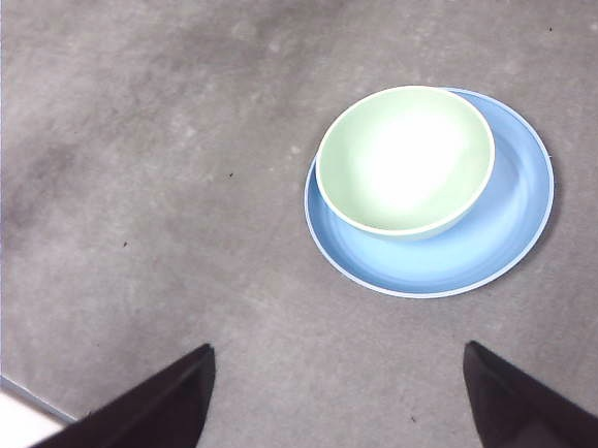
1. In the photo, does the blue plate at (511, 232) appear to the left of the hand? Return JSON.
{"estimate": false}
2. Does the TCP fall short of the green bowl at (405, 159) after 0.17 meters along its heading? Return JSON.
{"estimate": true}
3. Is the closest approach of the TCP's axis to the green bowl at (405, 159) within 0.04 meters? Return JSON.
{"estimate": false}
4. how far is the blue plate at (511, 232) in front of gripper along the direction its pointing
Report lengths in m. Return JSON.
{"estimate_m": 0.242}
